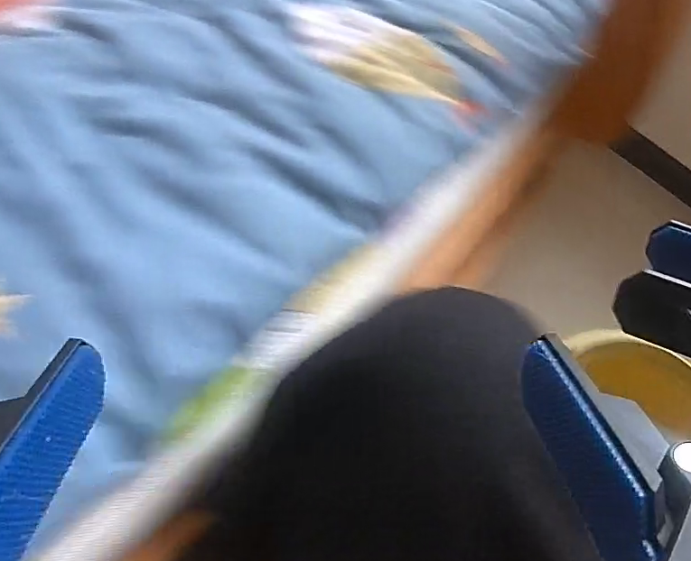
Please identify which of the yellow round container at (654,385) and the blue bed sheet at (175,133) is nearest the camera. Use a full sentence. -> Comparing the yellow round container at (654,385) and the blue bed sheet at (175,133), the smaller distance from the camera belongs to the blue bed sheet.
Which one is less deep in the scene, point (650,169) or point (303,289)? Use a full sentence. -> Measured from the camera, the closer of point (650,169) and point (303,289) is point (303,289).
Given point (29,177) and point (556,59), return the one farther from the camera. Use a full sentence. -> Of point (29,177) and point (556,59), the more distant from the viewpoint is point (556,59).
is point (503,174) behind point (155,427) depth-wise -> yes
Estimate the distance between the camera and point (64,12). Use a full sentence. -> The camera sees point (64,12) at a depth of 0.333 m.
distance from the yellow round container at (654,385) to point (650,169)? Use a full sentence. -> The distance of the yellow round container at (654,385) from point (650,169) is about 0.832 m.
